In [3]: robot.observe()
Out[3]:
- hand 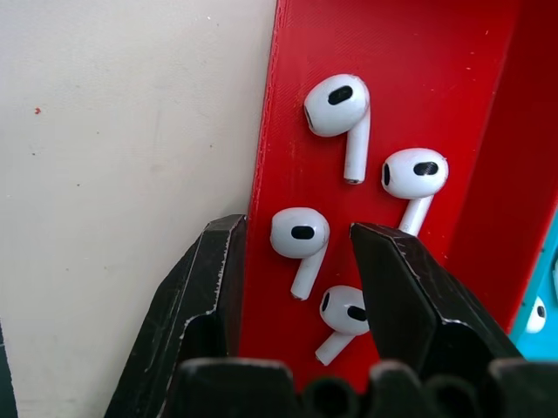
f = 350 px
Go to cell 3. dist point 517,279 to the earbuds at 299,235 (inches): 2.4
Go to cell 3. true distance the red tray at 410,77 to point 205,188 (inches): 2.7
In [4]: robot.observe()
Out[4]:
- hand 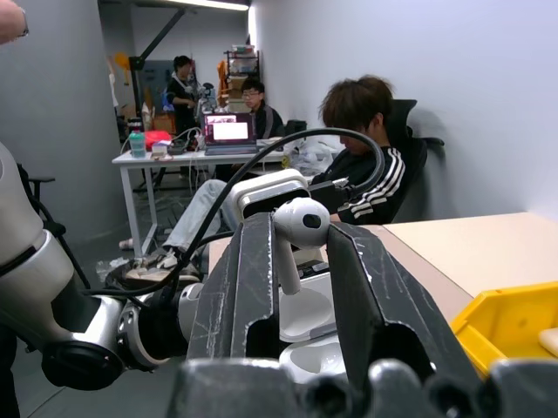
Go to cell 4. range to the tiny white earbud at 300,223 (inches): 4.0
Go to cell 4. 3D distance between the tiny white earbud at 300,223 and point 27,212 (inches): 10.0
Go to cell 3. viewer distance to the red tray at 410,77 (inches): 4.0
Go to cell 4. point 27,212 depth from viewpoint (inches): 10.3
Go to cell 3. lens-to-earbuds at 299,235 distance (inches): 3.9
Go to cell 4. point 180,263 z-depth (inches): 11.4
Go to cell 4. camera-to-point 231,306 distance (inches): 2.4
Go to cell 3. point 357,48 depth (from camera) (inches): 3.9
